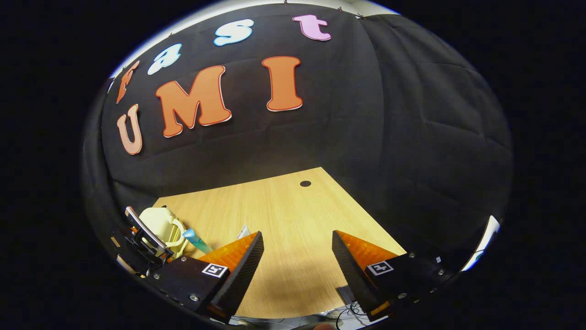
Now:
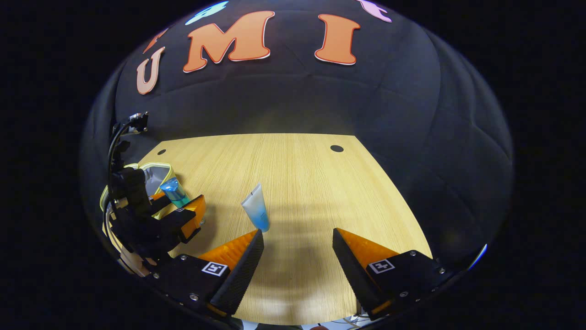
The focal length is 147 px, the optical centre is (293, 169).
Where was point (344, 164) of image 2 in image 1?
[312, 196]
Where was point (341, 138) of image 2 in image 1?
[309, 173]
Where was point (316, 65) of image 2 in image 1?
[271, 116]
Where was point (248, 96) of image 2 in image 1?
[224, 154]
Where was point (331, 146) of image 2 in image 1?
[301, 183]
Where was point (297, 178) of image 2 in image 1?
[277, 215]
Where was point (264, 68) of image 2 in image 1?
[231, 129]
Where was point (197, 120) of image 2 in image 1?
[187, 178]
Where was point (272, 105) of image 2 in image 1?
[245, 158]
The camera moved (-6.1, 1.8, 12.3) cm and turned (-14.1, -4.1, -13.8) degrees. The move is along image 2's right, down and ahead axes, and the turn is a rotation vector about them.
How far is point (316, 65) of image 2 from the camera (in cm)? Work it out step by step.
In image 1: (271, 116)
Lens distortion: too large to triangulate
Depth by eye ≈ 40.4 cm
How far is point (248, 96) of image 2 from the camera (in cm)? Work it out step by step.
In image 1: (224, 154)
Lens distortion: too large to triangulate
Depth by eye ≈ 49.2 cm
